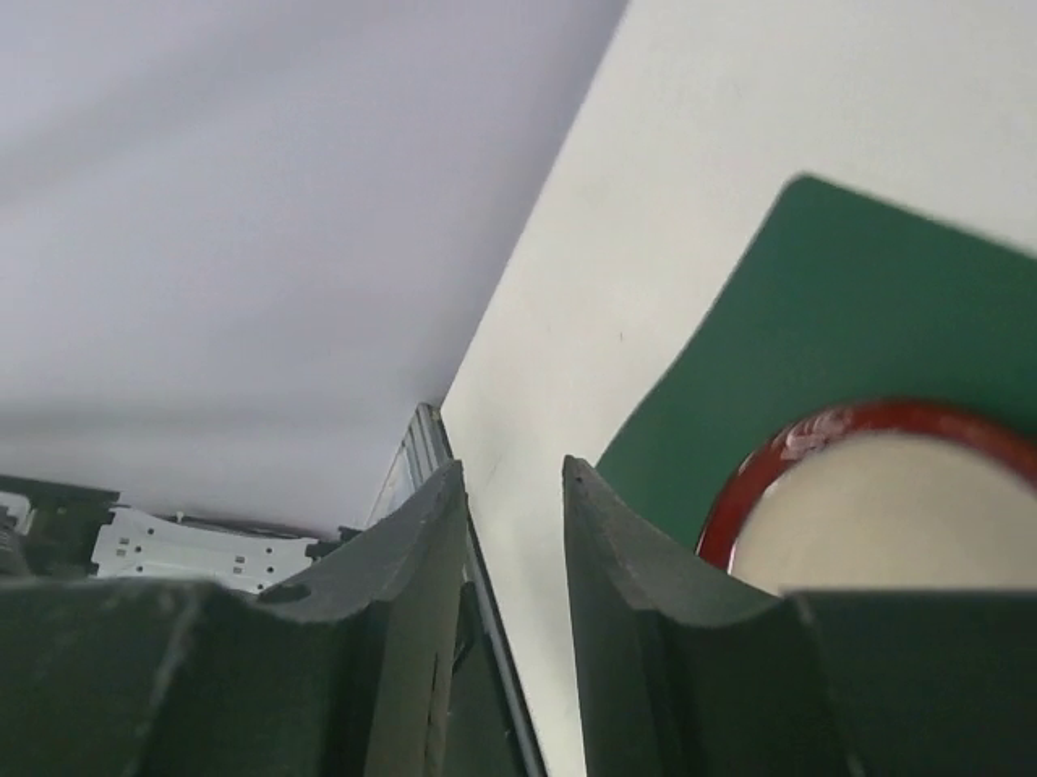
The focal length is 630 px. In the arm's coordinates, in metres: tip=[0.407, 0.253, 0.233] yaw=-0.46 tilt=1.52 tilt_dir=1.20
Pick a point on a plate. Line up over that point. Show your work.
Plate: pixel (891, 492)
Where the gripper would land: (1005, 596)
Offset right in the image: about -0.022 m
Offset up in the image: about 0.049 m
Image right, in the arm's axes = (cos(yaw), sin(yaw)) = (cos(-0.46), sin(-0.46)) = (0.896, -0.444)
Image up, in the arm's axes = (-sin(yaw), cos(yaw)) = (0.444, 0.896)
Move = offset right * image right + offset up * image up = -0.022 * (0.896, -0.444) + 0.049 * (0.444, 0.896) = (0.002, 0.054) m
New position = tip + move = (0.407, 0.253) + (0.002, 0.054) = (0.409, 0.307) m
Distance to move = sqrt(0.002^2 + 0.054^2) = 0.054 m
Lined up to begin with (within 0.02 m)? 0.054 >= 0.02, so no
